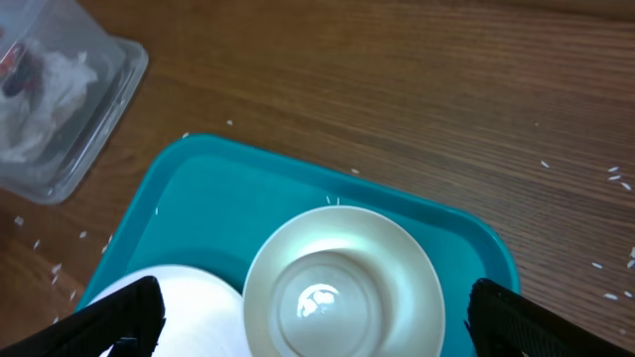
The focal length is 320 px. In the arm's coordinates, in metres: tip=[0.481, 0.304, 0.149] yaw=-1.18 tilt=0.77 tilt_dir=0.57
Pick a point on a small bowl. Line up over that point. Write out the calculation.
Small bowl: at (342, 292)
Where the gripper would land: (336, 292)
Gap right in the picture: about 0.002 m
Gap up in the picture: about 0.000 m
Picture right, in the arm's axes = (cos(yaw), sin(yaw)) = (cos(-1.18), sin(-1.18)) = (0.381, -0.925)
Picture up, in the arm's axes = (-sin(yaw), cos(yaw)) = (0.925, 0.381)
Move = gap right * picture right + gap up * picture up = 0.002 * (0.381, -0.925) + 0.000 * (0.925, 0.381) = (0.001, -0.002) m
Goal = tip + move = (0.481, 0.304) + (0.001, -0.002) = (0.482, 0.302) m
Length of the move = sqrt(0.001^2 + (-0.002)^2) = 0.002 m
Lined up to begin with (within 0.02 m)? 0.002 < 0.02, so yes
